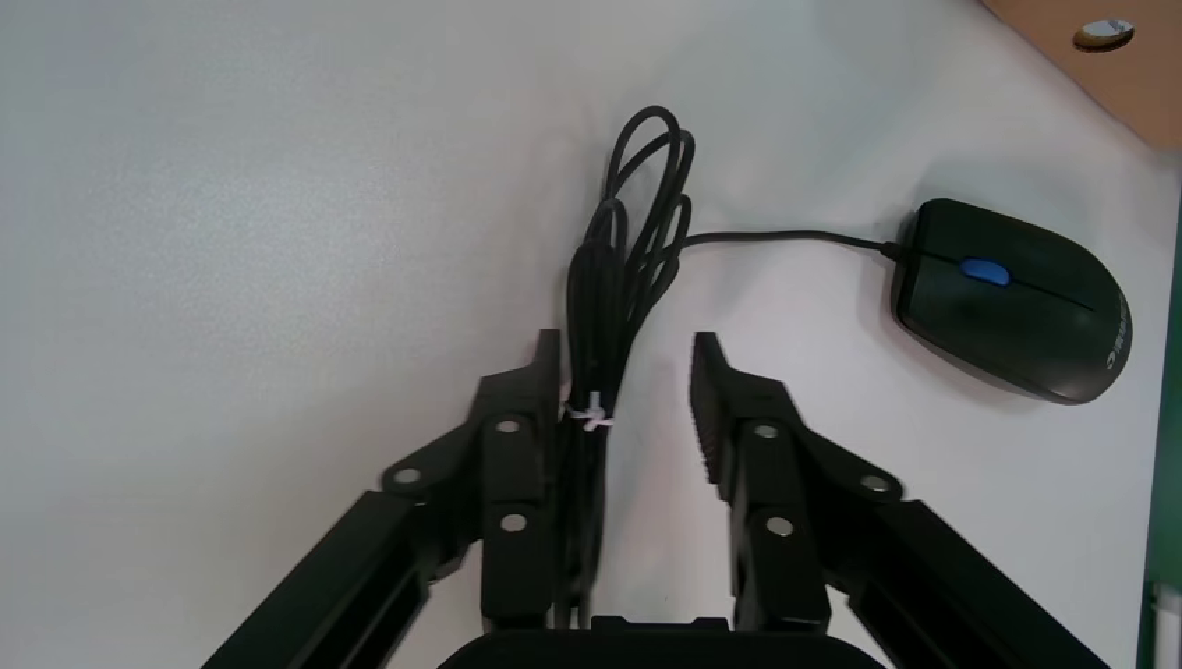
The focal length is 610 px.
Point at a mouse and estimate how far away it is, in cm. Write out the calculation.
Position in the image: (1014, 298)
Edges: (904, 253), (1128, 349)
Apparent size = sqrt((1128 - 904)**2 + (349 - 253)**2) = 244 px
Physical size ~ 9.4 cm
Distance = focal length * physical size / apparent size = 610 * 9.4 / 244 = 23.5 cm
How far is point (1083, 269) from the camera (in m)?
0.224
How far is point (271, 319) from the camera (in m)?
0.167
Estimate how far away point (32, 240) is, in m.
0.153
